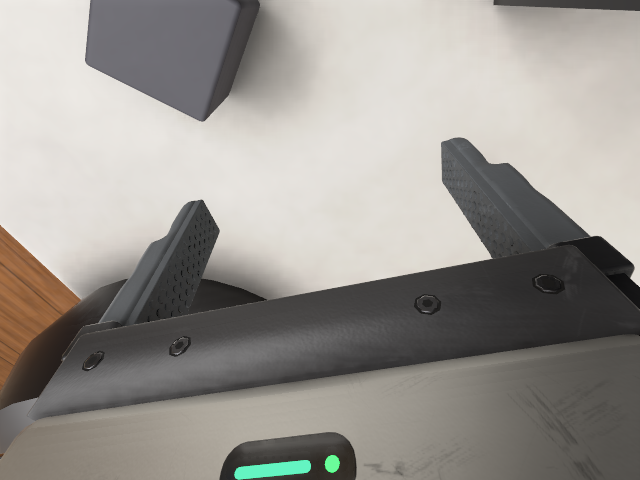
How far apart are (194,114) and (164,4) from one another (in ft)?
0.129

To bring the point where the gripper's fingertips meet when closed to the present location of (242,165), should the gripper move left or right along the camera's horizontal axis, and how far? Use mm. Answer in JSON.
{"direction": "left", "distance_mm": 51}

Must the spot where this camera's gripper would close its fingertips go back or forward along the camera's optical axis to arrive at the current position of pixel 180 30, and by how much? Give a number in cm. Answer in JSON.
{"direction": "back", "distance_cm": 2.8}

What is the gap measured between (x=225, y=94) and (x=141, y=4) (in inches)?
2.13

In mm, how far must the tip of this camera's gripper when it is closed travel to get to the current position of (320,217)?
83

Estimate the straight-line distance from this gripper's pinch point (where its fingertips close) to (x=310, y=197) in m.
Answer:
0.074

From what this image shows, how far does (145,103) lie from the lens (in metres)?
0.186

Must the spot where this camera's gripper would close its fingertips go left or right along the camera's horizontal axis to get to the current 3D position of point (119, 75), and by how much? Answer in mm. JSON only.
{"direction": "left", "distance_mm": 83}

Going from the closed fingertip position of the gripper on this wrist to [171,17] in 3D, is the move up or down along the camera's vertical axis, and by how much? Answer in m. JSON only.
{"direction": "up", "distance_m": 0.060}

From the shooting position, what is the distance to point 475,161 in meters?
0.117

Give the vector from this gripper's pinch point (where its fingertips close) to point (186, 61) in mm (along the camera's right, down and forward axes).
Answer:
(-54, -48, -22)

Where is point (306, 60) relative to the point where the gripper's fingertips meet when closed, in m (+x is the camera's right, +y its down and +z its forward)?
(-0.008, -0.074, 0.022)

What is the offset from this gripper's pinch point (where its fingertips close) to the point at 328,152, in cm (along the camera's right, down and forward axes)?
(0.5, -3.2, 5.3)

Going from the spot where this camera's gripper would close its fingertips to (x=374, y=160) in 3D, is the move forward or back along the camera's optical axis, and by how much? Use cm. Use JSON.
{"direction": "forward", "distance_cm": 5.6}

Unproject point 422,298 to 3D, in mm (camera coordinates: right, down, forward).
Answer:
(19, 11, 60)

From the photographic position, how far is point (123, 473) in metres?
0.048

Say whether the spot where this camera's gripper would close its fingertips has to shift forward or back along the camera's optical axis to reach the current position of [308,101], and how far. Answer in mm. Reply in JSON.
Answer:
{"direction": "forward", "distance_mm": 35}

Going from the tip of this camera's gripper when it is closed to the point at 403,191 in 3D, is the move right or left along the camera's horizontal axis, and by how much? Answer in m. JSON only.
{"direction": "right", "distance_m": 0.058}

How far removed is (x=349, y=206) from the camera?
22.8 centimetres

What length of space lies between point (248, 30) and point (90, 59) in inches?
2.73
